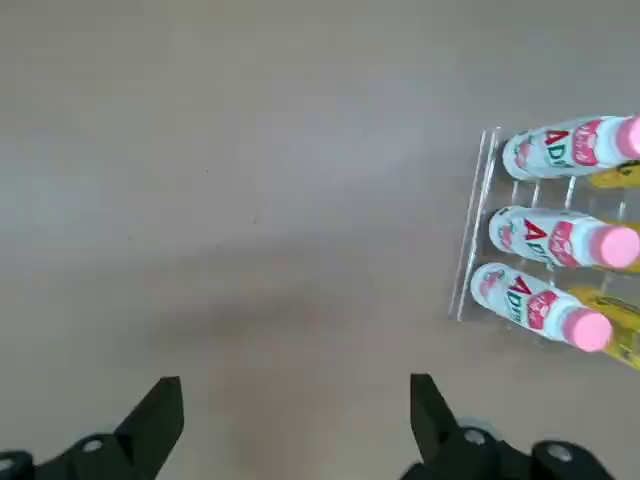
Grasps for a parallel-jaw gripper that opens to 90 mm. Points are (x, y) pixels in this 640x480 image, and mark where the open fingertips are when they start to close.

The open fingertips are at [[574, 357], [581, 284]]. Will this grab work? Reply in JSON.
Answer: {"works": true}

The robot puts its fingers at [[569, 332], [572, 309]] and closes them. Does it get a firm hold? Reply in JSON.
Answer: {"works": false, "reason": "too_narrow"}

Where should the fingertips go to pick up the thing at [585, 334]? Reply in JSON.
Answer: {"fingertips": [[562, 357], [572, 283]]}

